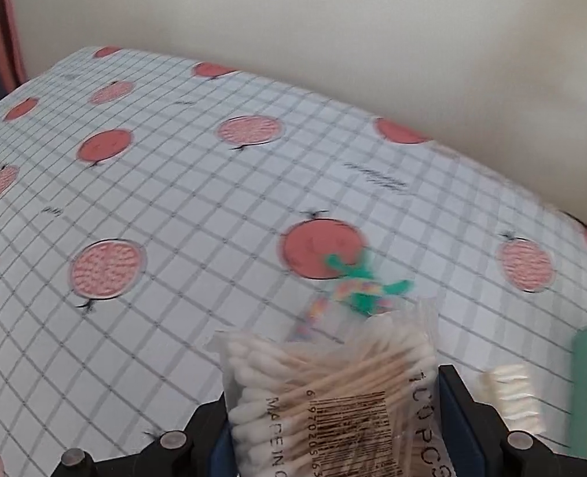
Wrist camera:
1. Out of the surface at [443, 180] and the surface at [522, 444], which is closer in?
surface at [522, 444]
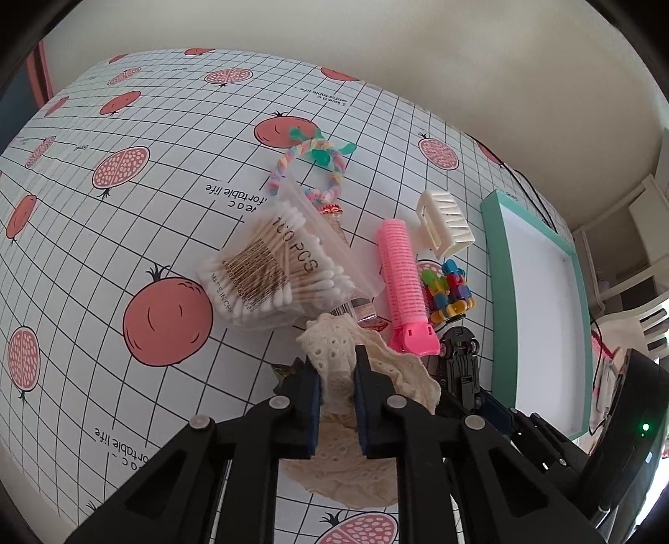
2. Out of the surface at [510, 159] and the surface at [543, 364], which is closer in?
surface at [543, 364]
